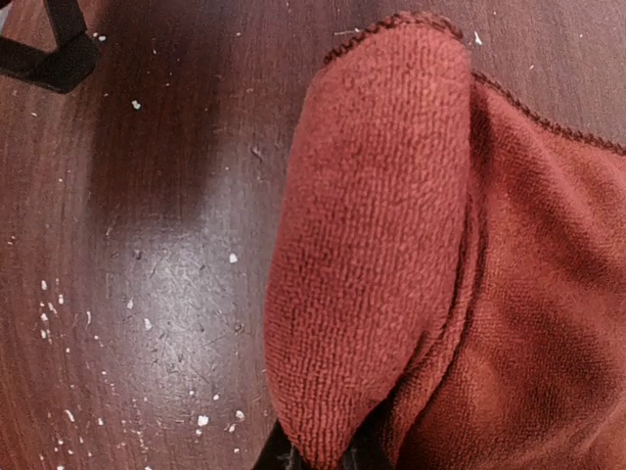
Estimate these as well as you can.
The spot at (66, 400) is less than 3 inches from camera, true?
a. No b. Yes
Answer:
a. No
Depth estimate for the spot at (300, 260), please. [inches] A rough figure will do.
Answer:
3 inches.
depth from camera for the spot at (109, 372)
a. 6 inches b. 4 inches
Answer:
b. 4 inches
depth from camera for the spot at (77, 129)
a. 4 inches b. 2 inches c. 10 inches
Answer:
a. 4 inches
